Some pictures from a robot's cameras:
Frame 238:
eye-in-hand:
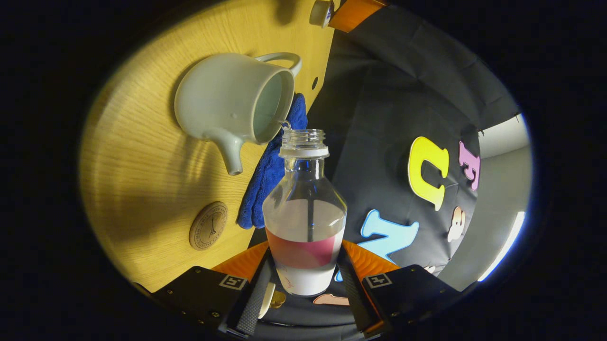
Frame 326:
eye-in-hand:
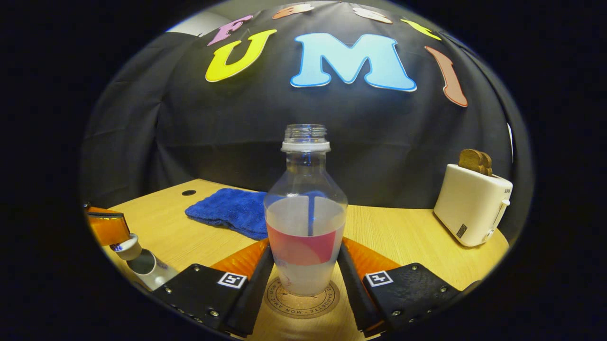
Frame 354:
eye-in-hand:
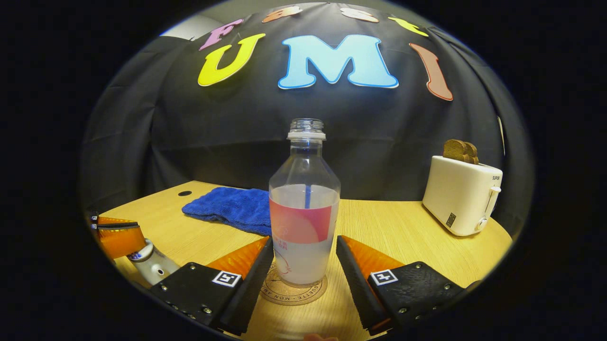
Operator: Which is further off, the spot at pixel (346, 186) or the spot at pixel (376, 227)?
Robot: the spot at pixel (346, 186)
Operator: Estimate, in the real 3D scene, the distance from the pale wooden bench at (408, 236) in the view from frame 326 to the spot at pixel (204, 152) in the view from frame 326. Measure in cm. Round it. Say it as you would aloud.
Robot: seventy-five centimetres
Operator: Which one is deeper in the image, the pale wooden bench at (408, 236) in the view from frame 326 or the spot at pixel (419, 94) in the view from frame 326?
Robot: the spot at pixel (419, 94) in the view from frame 326
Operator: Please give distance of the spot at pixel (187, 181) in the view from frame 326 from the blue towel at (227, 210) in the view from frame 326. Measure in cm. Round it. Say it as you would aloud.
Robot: fifty-two centimetres
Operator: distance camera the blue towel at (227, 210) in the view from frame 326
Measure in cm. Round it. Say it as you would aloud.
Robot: twenty-eight centimetres
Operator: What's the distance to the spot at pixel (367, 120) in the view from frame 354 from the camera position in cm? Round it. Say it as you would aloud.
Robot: thirty-seven centimetres
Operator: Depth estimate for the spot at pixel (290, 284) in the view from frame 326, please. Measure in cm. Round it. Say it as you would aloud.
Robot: eleven centimetres
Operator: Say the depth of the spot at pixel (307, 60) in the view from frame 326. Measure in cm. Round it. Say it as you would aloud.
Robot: thirty-five centimetres
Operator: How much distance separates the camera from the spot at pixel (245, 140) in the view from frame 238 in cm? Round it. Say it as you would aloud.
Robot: eight centimetres
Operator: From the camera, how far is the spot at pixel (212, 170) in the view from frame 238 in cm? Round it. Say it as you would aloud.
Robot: fifteen centimetres
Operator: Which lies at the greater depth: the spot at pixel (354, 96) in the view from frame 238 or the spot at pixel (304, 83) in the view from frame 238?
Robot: the spot at pixel (354, 96) in the view from frame 238
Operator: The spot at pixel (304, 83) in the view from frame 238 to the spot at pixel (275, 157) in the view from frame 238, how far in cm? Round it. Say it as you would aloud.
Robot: twenty-five centimetres
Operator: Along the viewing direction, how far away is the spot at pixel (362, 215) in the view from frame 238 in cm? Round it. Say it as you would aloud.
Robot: fifty-two centimetres
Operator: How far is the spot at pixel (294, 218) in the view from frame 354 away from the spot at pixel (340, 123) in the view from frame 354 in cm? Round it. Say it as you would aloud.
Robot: thirty-seven centimetres
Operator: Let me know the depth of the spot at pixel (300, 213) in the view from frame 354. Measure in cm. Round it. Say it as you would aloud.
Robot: ten centimetres
